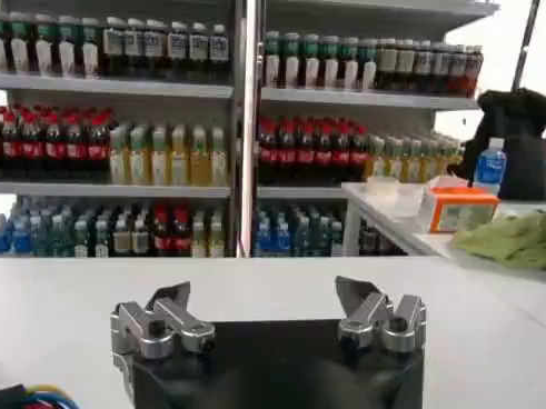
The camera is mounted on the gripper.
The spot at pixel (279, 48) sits 132cm from the camera.
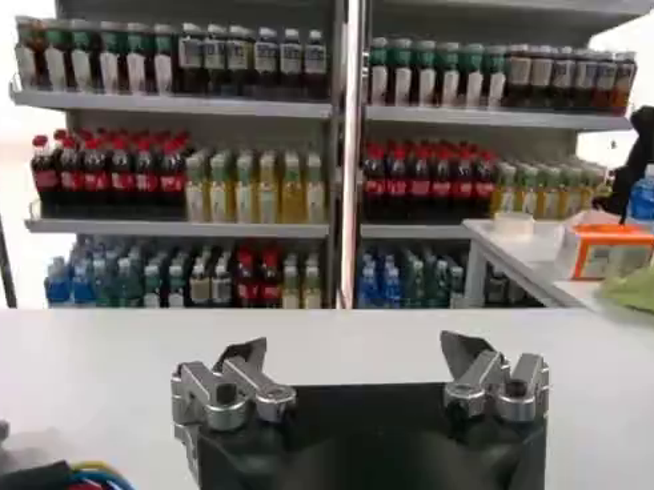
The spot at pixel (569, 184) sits 140cm from the camera.
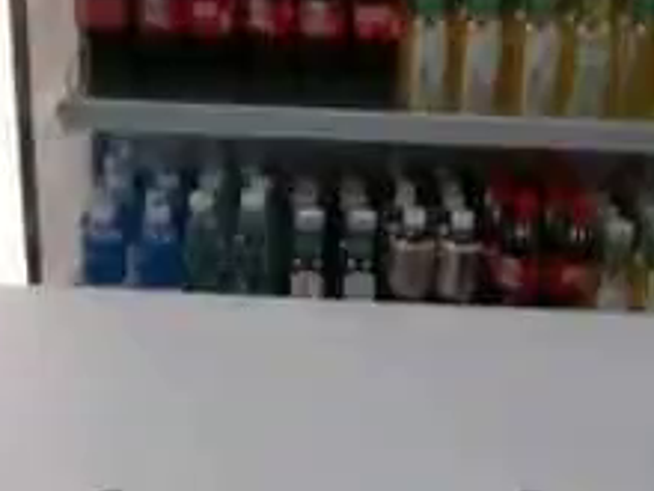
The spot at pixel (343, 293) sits 140cm from the camera.
